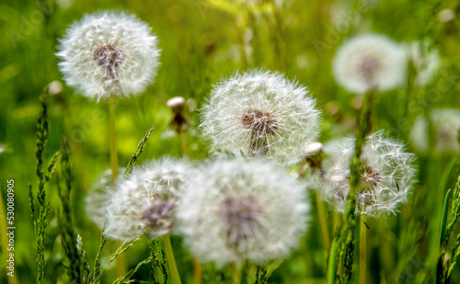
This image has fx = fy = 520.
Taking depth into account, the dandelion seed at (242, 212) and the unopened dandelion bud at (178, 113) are 0.091 m apart.
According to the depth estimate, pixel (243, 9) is 0.318 m from the camera.
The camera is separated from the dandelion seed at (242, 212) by 0.174 m.
